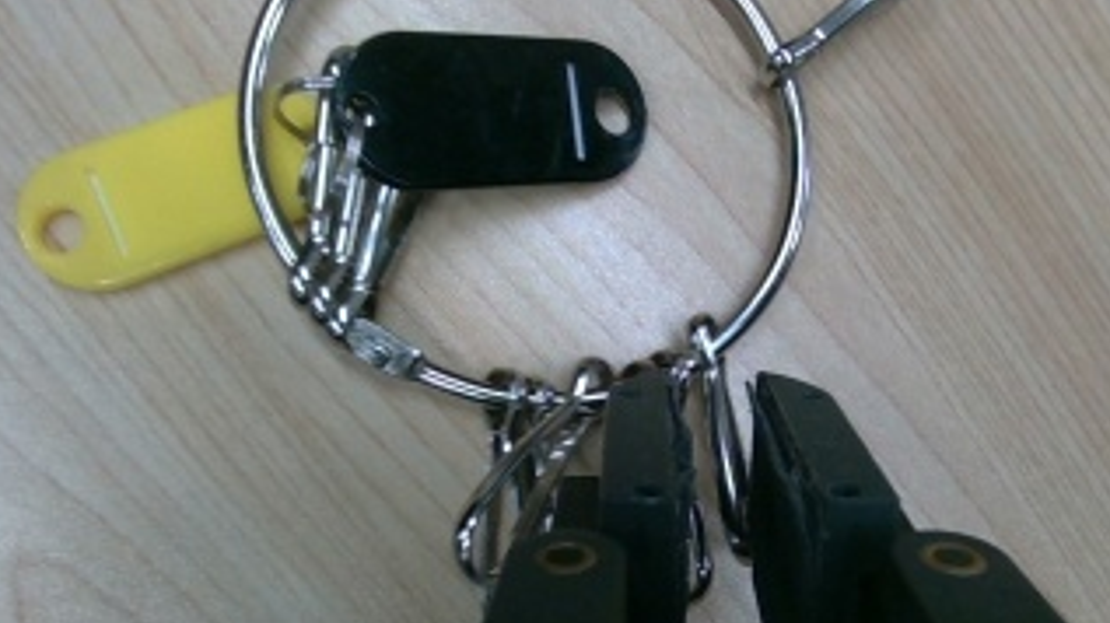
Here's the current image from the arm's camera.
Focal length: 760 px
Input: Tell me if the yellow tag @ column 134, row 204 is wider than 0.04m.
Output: No.
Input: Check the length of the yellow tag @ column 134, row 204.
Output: Around 0.032m.
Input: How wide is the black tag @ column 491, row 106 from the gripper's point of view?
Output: Around 0.022m.
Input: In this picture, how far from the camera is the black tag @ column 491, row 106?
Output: Around 0.114m.
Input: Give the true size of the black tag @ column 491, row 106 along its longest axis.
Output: Around 0.044m.
